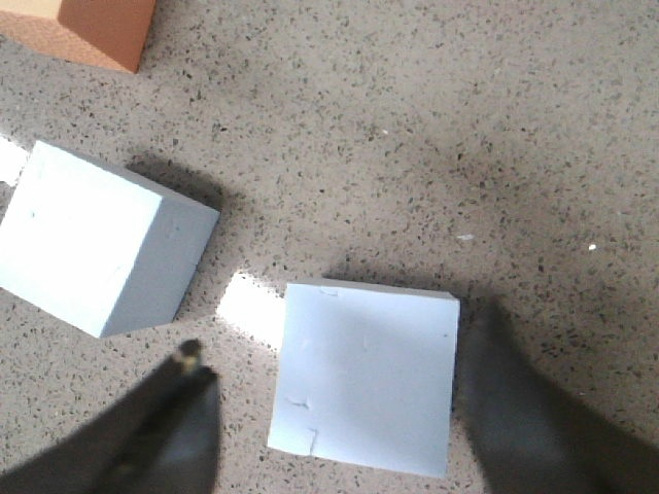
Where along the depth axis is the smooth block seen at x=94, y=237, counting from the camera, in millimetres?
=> 195 millimetres
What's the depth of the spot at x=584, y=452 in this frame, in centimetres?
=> 6.8 centimetres
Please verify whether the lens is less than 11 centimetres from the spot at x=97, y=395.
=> no
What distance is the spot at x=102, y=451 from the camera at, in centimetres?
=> 7.2 centimetres
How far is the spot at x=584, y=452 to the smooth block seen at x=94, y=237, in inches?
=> 7.0 inches
